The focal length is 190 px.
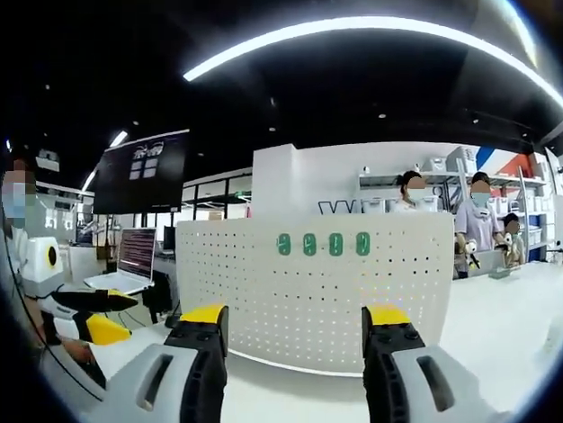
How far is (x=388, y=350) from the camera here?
48 millimetres

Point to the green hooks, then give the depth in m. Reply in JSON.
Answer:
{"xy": [336, 244], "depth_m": 0.342}

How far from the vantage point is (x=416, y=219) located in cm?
28.8

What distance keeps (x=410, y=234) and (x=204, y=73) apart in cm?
195.6

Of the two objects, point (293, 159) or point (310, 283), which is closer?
point (310, 283)

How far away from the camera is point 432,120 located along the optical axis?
194.7cm

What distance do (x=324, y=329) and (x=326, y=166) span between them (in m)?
2.838

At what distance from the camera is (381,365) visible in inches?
1.64

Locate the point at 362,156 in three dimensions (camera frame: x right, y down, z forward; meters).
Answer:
(1.255, -0.874, 2.694)

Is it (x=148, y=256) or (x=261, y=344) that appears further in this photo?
(x=148, y=256)

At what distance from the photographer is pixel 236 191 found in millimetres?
4146

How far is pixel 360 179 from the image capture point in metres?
2.178

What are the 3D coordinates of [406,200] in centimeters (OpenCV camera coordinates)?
(98.7, -9.9, 128.6)

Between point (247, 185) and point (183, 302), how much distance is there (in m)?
3.666

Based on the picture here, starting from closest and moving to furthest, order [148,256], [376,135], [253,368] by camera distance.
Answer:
1. [253,368]
2. [148,256]
3. [376,135]

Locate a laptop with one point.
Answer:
(128, 262)

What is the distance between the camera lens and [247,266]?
1.346ft

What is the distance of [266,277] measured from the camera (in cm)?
39.0

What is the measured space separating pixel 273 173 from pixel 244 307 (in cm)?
273.7
